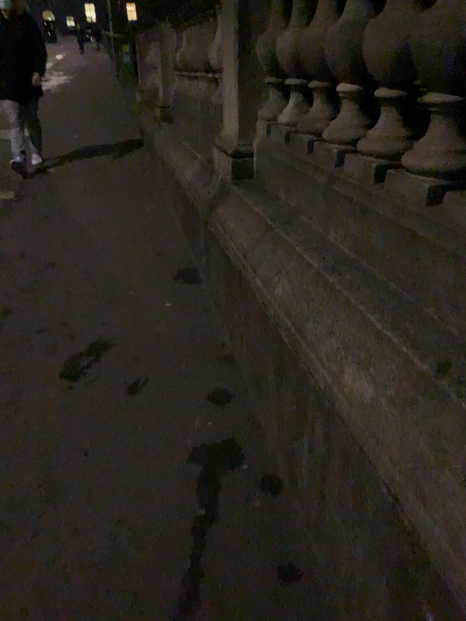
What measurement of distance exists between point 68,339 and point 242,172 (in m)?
1.15

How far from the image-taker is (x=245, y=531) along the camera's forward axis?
150cm

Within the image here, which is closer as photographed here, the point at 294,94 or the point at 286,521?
the point at 286,521

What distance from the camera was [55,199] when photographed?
4547 millimetres

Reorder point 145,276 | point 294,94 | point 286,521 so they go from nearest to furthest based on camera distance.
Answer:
point 286,521
point 294,94
point 145,276

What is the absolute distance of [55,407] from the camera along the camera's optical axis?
204 cm

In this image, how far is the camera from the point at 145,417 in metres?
1.98

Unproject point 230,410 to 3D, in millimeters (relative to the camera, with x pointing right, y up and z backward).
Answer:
(-5, -411, -1989)

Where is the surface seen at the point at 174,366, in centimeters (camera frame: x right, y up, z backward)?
(-25, -27, -225)

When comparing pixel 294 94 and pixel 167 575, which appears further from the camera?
pixel 294 94

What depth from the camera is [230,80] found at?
7.72 feet

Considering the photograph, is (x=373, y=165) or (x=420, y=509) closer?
(x=420, y=509)

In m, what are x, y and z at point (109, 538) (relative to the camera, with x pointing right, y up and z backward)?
(-0.36, -0.69, -1.50)

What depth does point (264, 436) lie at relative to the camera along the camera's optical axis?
5.86 feet

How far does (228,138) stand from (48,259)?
160 cm

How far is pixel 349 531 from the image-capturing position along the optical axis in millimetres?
1117

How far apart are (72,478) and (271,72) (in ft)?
5.82

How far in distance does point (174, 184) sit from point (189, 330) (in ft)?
5.89

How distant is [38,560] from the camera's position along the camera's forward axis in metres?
1.45

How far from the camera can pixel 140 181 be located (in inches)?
189

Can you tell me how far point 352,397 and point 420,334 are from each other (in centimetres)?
19

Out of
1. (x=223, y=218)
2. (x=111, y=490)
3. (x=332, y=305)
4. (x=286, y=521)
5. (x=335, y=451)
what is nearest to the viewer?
(x=335, y=451)

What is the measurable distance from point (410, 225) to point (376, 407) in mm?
431
